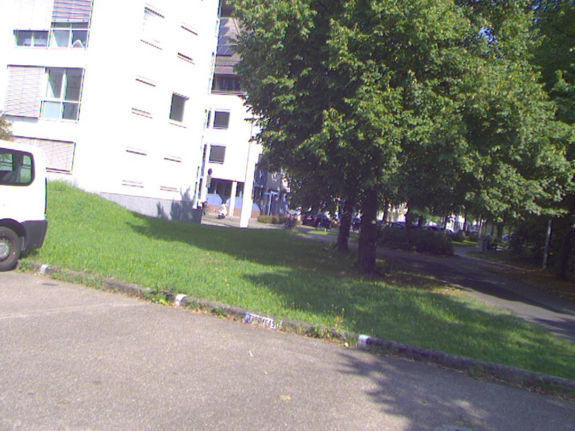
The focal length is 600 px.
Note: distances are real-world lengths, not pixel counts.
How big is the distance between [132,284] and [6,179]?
8.99ft

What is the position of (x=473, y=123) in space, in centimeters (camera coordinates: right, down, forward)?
(354, -169, 1157)

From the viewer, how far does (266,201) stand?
58264 millimetres

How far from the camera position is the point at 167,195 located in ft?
94.1

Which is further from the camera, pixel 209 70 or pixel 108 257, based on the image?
pixel 209 70

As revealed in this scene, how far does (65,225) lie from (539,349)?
454 inches

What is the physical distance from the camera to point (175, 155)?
1136 inches

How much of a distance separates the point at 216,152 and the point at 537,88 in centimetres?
4740

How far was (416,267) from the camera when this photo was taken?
66.9 ft

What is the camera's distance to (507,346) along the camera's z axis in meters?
7.67

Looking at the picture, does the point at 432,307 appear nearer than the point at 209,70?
Yes

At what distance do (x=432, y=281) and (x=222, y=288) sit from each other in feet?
27.2

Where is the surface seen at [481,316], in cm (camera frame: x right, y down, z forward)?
(322, 161, 1021)

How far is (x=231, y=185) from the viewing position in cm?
6030

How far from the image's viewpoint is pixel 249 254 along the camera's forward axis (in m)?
16.4

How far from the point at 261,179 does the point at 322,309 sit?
49.0m

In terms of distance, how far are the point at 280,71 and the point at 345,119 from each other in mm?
1848

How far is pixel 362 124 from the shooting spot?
11670 millimetres

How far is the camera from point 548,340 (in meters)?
8.83

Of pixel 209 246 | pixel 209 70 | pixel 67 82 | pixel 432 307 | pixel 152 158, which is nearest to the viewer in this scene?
pixel 432 307

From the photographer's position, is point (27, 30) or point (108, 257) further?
point (27, 30)

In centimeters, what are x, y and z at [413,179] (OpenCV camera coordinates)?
(247, -68, 1187)

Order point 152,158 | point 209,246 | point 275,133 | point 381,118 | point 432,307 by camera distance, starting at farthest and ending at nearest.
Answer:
1. point 152,158
2. point 209,246
3. point 275,133
4. point 381,118
5. point 432,307
